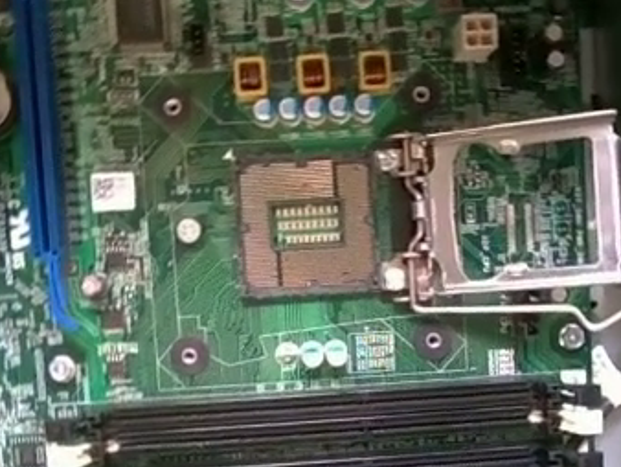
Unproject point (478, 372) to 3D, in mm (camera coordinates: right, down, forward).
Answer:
(52, 43, 223)

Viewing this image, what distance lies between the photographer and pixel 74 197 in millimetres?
221

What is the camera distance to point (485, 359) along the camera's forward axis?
223mm

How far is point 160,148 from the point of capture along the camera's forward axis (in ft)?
0.730

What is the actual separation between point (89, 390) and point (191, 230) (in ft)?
0.191

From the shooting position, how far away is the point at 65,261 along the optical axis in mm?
217

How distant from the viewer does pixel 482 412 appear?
0.712ft

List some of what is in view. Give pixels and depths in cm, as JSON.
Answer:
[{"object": "motherboard", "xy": [190, 307], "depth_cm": 22.0}]

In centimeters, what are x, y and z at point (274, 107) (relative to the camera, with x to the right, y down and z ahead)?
(-1.1, -3.7, 22.4)

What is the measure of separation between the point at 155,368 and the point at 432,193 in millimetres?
99

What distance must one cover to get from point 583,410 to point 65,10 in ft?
0.633

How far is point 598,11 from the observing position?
0.775 ft

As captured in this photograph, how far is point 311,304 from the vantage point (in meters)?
0.222

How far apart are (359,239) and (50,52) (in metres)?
0.107

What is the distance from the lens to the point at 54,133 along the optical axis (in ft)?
0.709
